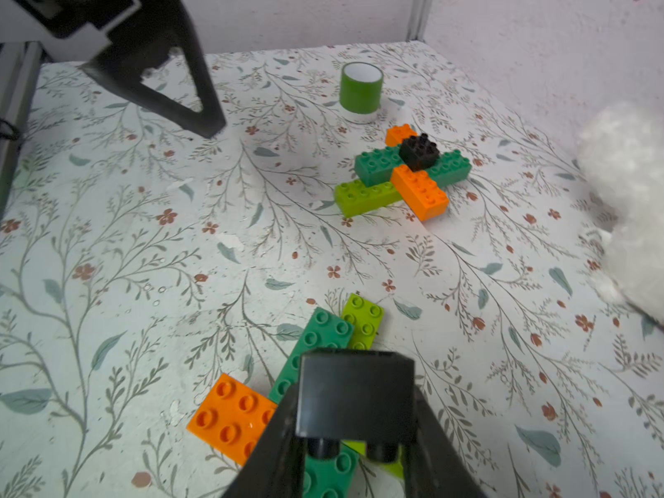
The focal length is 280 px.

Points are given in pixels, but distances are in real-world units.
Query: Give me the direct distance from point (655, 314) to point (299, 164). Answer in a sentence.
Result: The segment joining point (655, 314) and point (299, 164) has a length of 15.8 in.
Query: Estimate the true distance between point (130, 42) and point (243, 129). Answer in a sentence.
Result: The distance separating point (130, 42) and point (243, 129) is roughly 9.2 in.
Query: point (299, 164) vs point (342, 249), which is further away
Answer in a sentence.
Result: Of point (299, 164) and point (342, 249), the one farther from the camera is point (299, 164).
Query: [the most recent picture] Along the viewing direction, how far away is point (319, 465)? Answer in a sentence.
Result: Point (319, 465) lies at roughly 6.6 in from the camera.
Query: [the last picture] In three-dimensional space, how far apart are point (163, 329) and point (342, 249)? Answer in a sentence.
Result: The real-world distance between point (163, 329) and point (342, 249) is approximately 6.6 in.
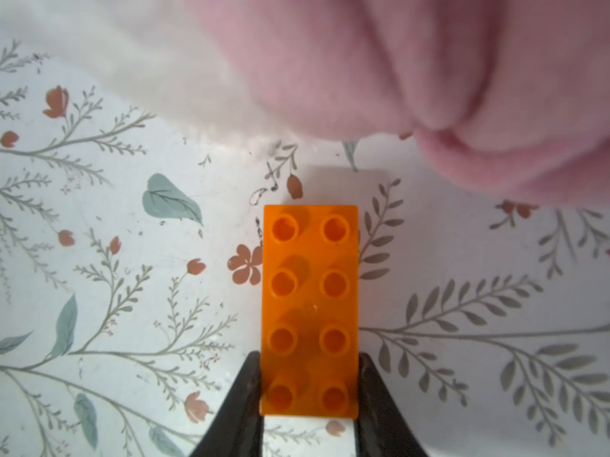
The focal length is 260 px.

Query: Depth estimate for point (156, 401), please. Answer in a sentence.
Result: The z-distance from the camera to point (156, 401) is 4.5 in.
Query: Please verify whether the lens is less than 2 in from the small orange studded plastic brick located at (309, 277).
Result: No.
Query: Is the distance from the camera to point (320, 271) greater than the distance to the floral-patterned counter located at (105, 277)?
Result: No.
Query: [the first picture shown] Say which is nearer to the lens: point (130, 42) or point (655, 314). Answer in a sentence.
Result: Comparing point (130, 42) and point (655, 314), the smaller distance from the camera belongs to point (130, 42).
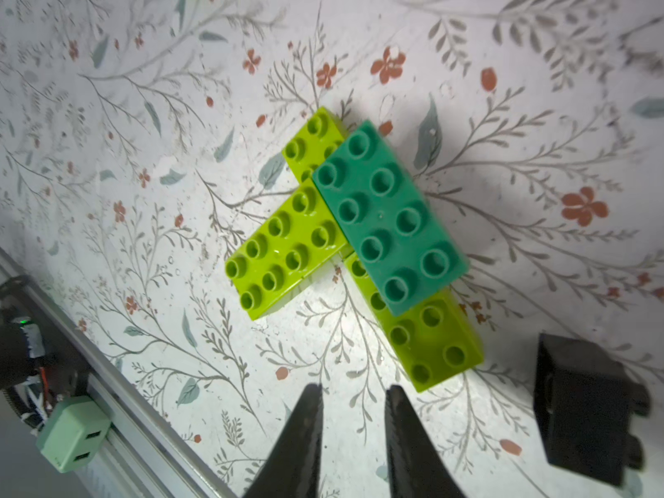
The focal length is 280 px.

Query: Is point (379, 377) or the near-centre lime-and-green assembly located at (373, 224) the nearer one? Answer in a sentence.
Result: Comparing how far point (379, 377) and the near-centre lime-and-green assembly located at (373, 224) are from the camera, the nearer is the near-centre lime-and-green assembly located at (373, 224).
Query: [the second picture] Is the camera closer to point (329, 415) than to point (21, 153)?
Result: Yes.
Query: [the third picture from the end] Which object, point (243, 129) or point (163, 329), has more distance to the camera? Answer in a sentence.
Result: Of the pair point (243, 129) and point (163, 329), the one farther out is point (243, 129).
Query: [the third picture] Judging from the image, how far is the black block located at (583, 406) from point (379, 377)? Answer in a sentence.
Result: The straight-line distance between the black block located at (583, 406) and point (379, 377) is 3.4 in.
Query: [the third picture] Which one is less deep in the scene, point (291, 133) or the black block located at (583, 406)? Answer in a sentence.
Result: Depth-wise, of point (291, 133) and the black block located at (583, 406), the nearer is the black block located at (583, 406).
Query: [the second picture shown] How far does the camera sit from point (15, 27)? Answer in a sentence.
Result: Looking through the camera, point (15, 27) is about 5.4 in away.
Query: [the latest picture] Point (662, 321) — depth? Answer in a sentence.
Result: The range from the camera to point (662, 321) is 3.6 in.
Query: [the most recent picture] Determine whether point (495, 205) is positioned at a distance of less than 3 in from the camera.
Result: No.
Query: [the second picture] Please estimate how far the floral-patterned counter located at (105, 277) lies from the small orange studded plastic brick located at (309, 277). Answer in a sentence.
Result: The direct distance between the floral-patterned counter located at (105, 277) and the small orange studded plastic brick located at (309, 277) works out to 4.0 in.
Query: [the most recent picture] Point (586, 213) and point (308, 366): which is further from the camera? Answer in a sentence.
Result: Of point (586, 213) and point (308, 366), the more remote from the camera is point (308, 366).
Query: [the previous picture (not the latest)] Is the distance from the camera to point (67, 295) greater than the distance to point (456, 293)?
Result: Yes.
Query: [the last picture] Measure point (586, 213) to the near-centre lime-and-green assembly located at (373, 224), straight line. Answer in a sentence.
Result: distance from point (586, 213) to the near-centre lime-and-green assembly located at (373, 224) is roughly 3.3 in
